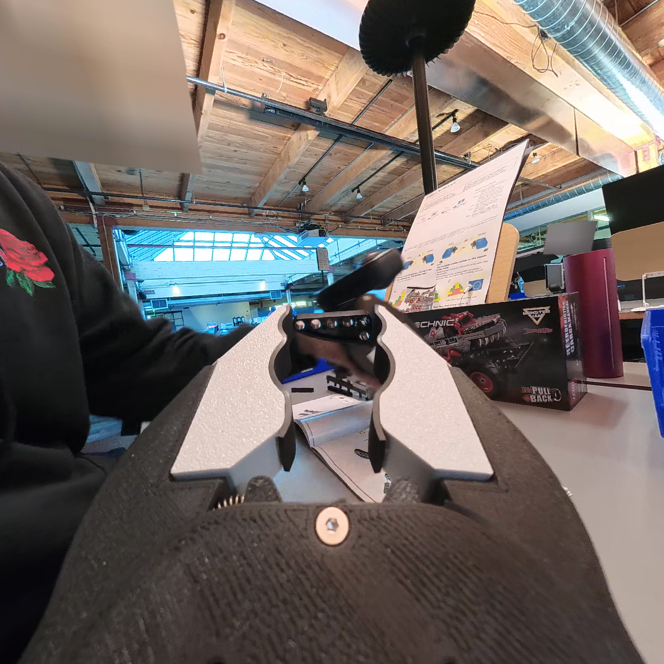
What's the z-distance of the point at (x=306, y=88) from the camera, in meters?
3.099 meters
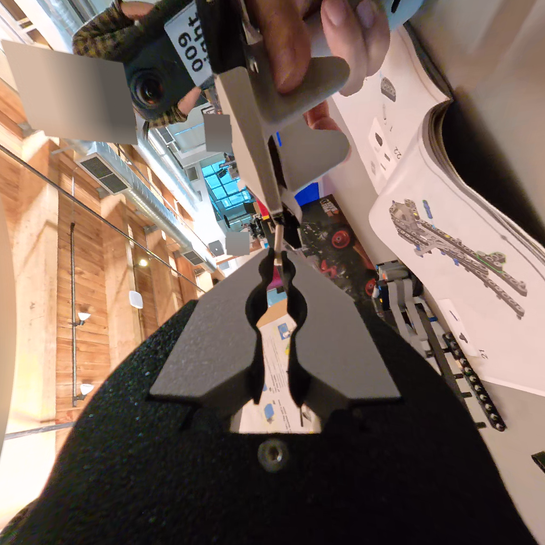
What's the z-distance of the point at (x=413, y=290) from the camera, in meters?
0.270 meters
